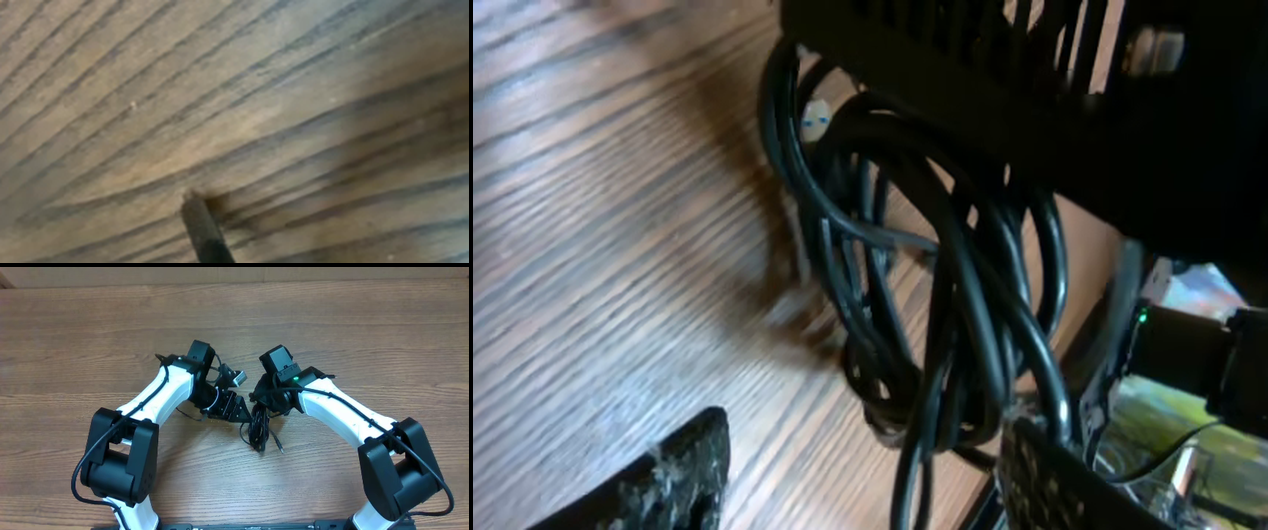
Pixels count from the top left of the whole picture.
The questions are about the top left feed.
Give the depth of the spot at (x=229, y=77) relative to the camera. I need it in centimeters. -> Its depth is about 13.7 cm.
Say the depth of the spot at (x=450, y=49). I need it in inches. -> About 4.5 in.
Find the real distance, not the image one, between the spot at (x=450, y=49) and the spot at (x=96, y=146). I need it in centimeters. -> Approximately 9.7 cm.
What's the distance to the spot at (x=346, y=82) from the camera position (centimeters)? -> Around 12.5 cm.
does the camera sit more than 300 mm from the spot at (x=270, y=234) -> No.
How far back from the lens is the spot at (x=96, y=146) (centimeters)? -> The depth is 16.0 cm.
